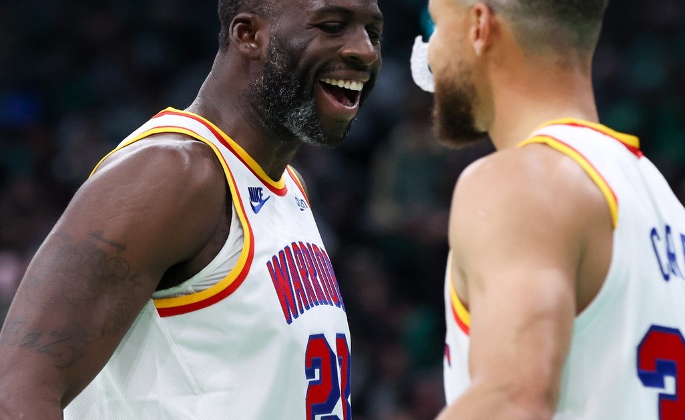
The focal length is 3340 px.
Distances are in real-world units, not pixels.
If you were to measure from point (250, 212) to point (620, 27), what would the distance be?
23232 millimetres

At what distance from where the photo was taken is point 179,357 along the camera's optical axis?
7.55 metres

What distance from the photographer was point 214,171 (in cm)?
772

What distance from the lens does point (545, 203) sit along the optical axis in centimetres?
589

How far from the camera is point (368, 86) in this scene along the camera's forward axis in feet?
28.0

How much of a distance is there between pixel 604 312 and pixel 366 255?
20132 millimetres

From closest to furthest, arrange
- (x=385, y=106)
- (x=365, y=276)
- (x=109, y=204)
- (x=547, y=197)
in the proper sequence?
(x=547, y=197) < (x=109, y=204) < (x=365, y=276) < (x=385, y=106)

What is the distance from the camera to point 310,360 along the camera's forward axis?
7.93 meters

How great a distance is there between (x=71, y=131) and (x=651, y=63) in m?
6.47

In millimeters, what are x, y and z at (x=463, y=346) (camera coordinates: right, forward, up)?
(226, 6224, -255)

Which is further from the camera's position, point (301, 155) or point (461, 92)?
point (301, 155)

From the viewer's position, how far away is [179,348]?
24.8ft

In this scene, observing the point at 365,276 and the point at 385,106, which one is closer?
the point at 365,276

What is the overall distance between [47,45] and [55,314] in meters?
29.0

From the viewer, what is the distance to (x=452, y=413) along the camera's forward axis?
558 centimetres

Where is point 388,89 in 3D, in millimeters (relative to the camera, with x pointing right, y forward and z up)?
(420, 30212, 1086)

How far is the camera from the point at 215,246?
7.63 m

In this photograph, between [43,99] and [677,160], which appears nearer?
[677,160]

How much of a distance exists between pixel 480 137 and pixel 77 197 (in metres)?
1.02

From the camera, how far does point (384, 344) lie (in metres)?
24.6

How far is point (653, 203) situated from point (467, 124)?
1.42ft

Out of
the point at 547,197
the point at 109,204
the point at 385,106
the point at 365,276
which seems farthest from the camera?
the point at 385,106

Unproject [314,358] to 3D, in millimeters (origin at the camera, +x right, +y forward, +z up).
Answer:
(-68, 7958, -353)
